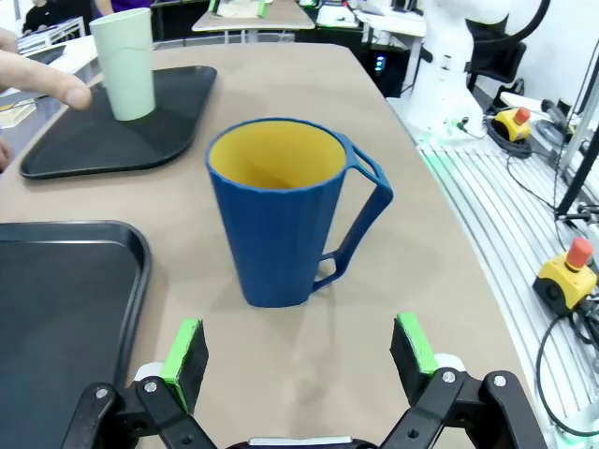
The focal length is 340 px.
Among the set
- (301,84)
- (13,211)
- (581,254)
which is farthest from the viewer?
(301,84)

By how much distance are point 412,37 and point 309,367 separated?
206.6cm

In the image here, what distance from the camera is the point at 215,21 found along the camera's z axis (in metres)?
1.497

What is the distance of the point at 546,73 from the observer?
2.131 meters

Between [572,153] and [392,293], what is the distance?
775 mm

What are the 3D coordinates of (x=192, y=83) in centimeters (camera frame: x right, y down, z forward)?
(-18.8, -25.7, 53.9)

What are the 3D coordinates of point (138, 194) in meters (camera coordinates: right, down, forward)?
(-0.167, -0.037, 0.325)

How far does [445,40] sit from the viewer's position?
59.6 cm

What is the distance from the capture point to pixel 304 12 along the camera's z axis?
5.704ft

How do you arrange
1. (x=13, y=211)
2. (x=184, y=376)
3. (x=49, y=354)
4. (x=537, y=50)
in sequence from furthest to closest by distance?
1. (x=537, y=50)
2. (x=13, y=211)
3. (x=49, y=354)
4. (x=184, y=376)

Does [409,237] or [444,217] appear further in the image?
[444,217]

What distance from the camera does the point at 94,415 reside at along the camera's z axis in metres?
0.072

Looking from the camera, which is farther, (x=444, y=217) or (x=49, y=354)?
(x=444, y=217)

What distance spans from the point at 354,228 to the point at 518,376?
0.566ft

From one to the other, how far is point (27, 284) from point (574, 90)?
3.122 metres

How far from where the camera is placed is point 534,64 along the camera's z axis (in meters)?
2.240

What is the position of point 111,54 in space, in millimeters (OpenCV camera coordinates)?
(-250, -234, 362)

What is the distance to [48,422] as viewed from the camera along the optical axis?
6.05 inches

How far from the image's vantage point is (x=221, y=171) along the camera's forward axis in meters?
0.190

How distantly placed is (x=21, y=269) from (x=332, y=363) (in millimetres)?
289

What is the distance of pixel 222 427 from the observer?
0.178 metres

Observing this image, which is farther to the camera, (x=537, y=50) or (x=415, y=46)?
(x=537, y=50)

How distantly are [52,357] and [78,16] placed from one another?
458.9cm
